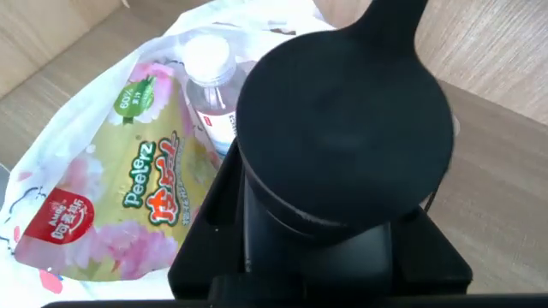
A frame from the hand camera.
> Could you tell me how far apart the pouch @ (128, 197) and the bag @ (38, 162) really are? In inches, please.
approx. 2.4 in
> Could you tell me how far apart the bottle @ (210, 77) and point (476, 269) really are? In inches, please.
approx. 13.7 in
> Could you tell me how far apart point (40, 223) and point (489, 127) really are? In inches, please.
approx. 19.3 in
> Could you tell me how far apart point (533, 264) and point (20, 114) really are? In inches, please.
approx. 27.6 in
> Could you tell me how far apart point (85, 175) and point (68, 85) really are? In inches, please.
approx. 12.4 in
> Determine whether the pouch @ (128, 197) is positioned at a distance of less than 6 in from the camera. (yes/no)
no
